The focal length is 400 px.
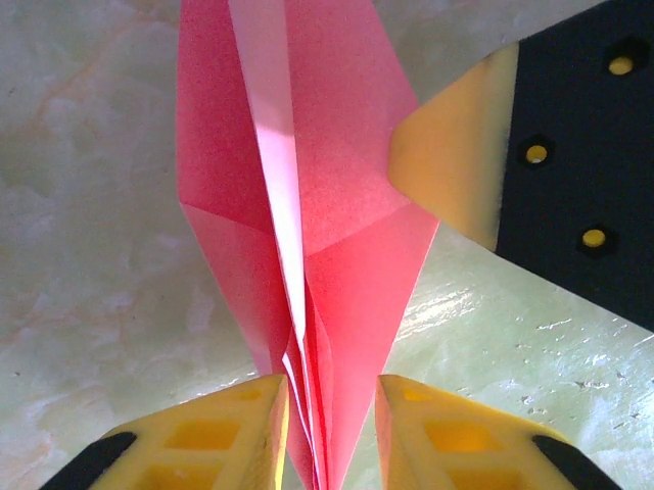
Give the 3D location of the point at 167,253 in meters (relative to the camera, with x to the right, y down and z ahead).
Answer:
(-0.049, 0.003, 0.123)

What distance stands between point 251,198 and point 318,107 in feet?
0.106

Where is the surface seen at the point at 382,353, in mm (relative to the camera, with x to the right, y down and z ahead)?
(18, 36, 132)

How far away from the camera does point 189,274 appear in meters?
0.125

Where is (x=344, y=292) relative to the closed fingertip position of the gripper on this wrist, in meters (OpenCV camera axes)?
(0.004, -0.015, 0.028)

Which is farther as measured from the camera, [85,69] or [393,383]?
[85,69]

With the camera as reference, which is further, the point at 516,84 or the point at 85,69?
the point at 85,69

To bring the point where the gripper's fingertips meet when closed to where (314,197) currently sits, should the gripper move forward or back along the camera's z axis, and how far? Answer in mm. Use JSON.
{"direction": "forward", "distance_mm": 23}

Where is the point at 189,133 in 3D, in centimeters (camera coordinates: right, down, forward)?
(-4.0, -3.2, 11.6)

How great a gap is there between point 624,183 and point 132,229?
0.120 meters

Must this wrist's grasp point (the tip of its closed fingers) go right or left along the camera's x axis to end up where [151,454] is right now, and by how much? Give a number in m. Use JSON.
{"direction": "left", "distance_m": 0.027}

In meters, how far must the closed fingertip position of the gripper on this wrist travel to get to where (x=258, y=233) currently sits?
0.044

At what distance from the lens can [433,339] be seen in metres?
0.147

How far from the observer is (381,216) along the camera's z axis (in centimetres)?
12.1

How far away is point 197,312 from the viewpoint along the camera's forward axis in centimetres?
12.8

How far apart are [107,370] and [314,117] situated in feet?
0.327

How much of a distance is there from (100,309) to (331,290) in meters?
0.070

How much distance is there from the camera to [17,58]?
0.108m

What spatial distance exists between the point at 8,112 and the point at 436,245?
5.35 inches

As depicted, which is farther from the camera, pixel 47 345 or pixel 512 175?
pixel 47 345

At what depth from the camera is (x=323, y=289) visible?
0.396ft

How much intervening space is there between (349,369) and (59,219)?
0.321ft

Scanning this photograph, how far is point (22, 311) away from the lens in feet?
0.383

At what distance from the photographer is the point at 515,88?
2.66 inches

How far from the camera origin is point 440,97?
81 mm
